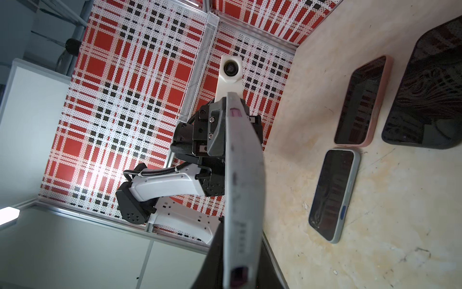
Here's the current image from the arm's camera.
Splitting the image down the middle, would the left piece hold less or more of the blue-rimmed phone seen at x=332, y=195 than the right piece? Less.
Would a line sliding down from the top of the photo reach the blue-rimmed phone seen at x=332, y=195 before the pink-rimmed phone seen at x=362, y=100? No.
